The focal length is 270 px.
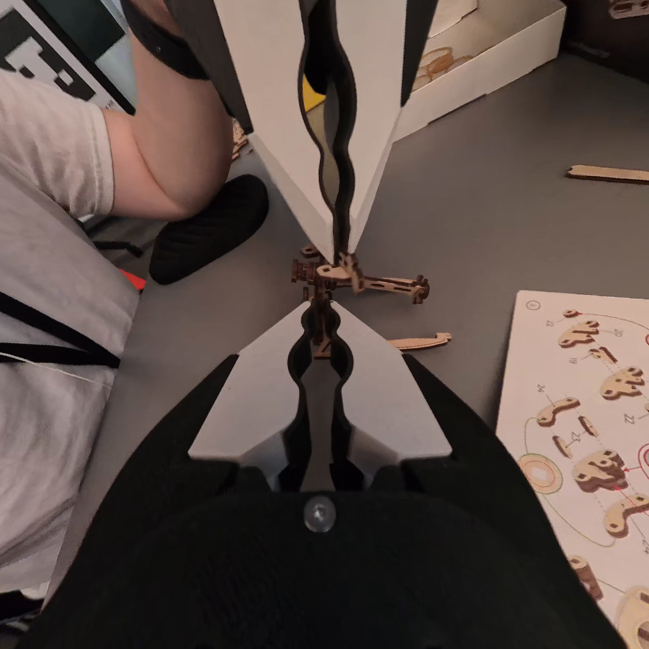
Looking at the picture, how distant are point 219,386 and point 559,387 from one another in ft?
0.498

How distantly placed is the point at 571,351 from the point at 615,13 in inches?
9.77

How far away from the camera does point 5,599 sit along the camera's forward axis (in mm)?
364

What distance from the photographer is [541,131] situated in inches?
8.24

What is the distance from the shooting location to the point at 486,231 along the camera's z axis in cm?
19.0

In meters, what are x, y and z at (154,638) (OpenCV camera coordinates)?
(-0.023, 0.043, 0.038)

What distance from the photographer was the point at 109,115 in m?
0.288

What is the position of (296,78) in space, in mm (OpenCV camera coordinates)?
(-9, -83, 92)

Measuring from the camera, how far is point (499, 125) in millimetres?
231

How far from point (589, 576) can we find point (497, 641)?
0.102 metres

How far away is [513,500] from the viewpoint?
56 millimetres

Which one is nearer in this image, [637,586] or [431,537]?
[431,537]

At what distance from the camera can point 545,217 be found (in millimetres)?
177

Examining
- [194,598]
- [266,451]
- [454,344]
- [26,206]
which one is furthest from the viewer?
[26,206]

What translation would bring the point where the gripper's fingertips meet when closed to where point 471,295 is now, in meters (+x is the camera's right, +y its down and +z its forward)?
(0.095, -0.005, 0.021)

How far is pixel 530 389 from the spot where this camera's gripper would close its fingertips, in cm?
11.4

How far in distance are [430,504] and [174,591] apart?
4.4 cm

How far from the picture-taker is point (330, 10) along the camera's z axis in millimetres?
86

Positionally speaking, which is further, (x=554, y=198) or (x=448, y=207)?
(x=448, y=207)

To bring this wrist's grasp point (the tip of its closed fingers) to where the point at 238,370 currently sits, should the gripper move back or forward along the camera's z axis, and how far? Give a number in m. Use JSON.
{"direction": "back", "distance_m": 0.065}

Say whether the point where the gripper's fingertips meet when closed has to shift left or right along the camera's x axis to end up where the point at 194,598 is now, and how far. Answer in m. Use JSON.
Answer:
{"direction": "left", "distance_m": 0.018}

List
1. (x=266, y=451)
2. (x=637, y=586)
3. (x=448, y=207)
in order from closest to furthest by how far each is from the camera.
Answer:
(x=266, y=451)
(x=637, y=586)
(x=448, y=207)

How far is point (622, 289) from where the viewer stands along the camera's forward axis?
14.1 centimetres

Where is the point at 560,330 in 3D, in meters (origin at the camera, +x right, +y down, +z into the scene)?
(0.123, 0.003, 0.143)

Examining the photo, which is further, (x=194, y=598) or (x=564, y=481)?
(x=564, y=481)

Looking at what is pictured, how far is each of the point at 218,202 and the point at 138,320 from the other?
0.591ft

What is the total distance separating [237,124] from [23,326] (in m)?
0.470
